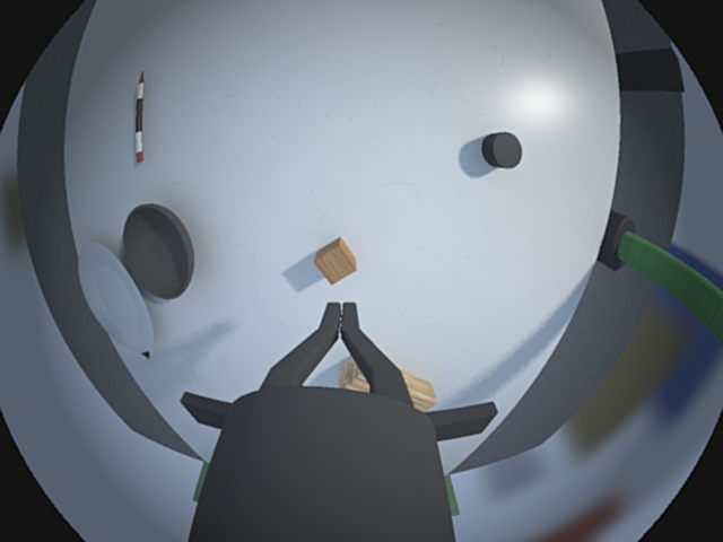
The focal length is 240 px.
- What's the depth of the pencil at pixel (139,120) in this frame, in centimetres? A rough figure will do.
= 13
- What distance separates the plate at pixel (114,298) from the camera, in centimetres? A rough figure will do.
= 22
- distance camera the block at pixel (336,261)
(Unit: centimetres) A rough figure will do.
= 19
- what is distance between the pencil at pixel (139,120) and the surface at (219,134)
(Unit: centimetres) A rough figure will do.
= 11
